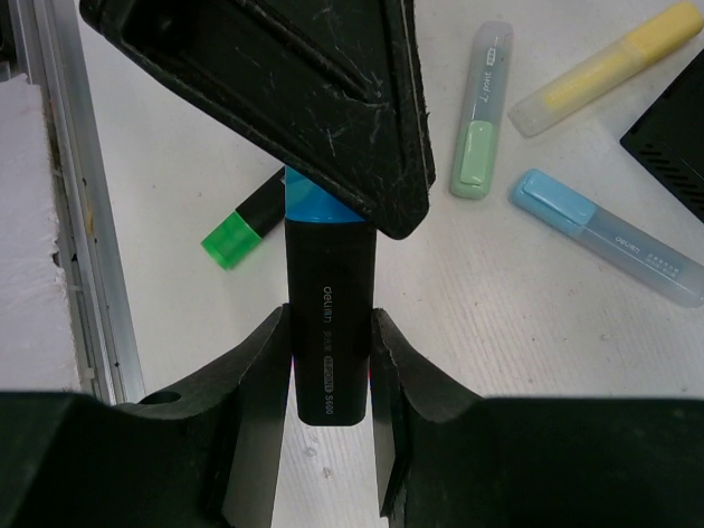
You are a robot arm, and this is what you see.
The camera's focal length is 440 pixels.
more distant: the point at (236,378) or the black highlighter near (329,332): the black highlighter near (329,332)
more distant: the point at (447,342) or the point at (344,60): the point at (447,342)
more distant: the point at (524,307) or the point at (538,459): the point at (524,307)
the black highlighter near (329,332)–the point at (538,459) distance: 10.7cm
